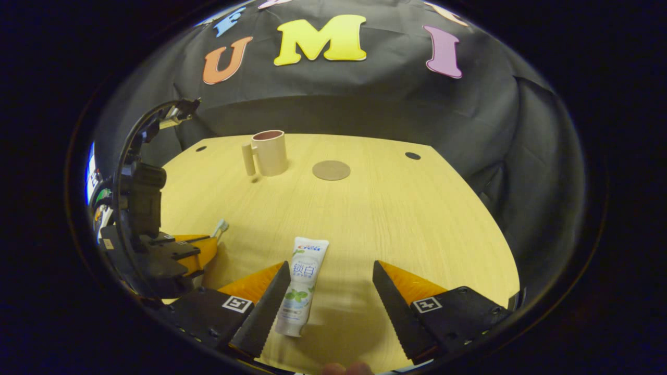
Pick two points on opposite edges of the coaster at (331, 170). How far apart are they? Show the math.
True size ≈ 8.9 cm
Edges: (312, 170), (350, 170)
Apparent size = 350 - 312 = 38 px
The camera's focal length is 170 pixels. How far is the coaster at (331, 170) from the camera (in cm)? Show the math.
Distance from the camera = focal length * true size / apparent size = 170 * 8.9 / 38 = 39.8 cm
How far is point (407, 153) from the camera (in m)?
0.495
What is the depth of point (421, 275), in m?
0.181
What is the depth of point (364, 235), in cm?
24.2
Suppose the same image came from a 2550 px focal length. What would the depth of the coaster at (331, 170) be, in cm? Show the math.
Distance from the camera = focal length * true size / apparent size = 2550 * 8.9 / 38 = 597.2 cm
